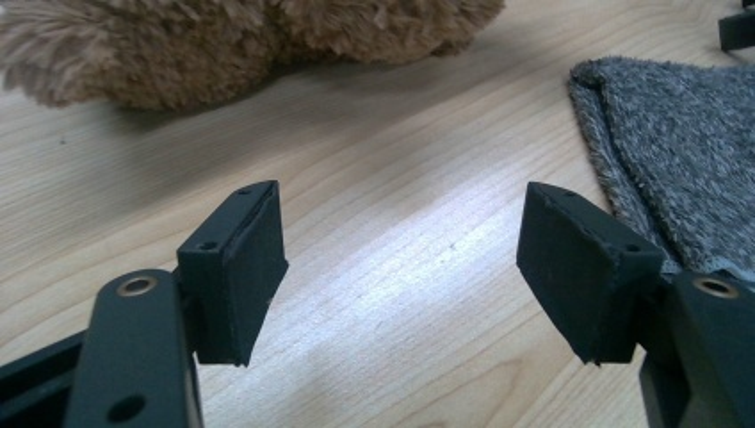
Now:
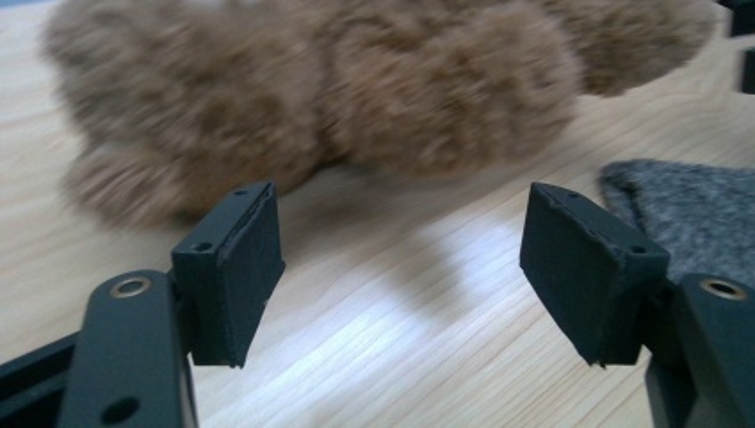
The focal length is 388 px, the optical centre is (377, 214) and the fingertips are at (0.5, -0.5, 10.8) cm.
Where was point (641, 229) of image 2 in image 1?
[607, 121]
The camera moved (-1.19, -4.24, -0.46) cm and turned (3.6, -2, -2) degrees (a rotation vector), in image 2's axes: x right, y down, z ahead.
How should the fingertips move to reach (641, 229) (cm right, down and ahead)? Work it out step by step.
Match in image 1: (607, 121)
Lens distortion: small
Corrected for the turn = (607, 121) rotated by (-3.6, 2, 2) degrees = (625, 153)
Shift in y = 153 - 229 = -76 px
Pixels from centre = 153 - 214 = -61 px
Depth = (focal length × move down - pixels from centre × move ahead) / shift = (388 × (-4.24) - (-61) × (-0.46)) / (-76) = (-1645.12 - 28.06) / (-76) = -1673.18 / (-76) = 22.0 cm
Right of the camera ≈ 15.1 cm
Down from the camera ≈ 0.9 cm
Offset = (right, down, depth) - fingertips = (15.1, 0.9, 22.0) - (0.5, -0.5, 10.8) = (14.6, 1.4, 11.2) cm
Between the fingers? no
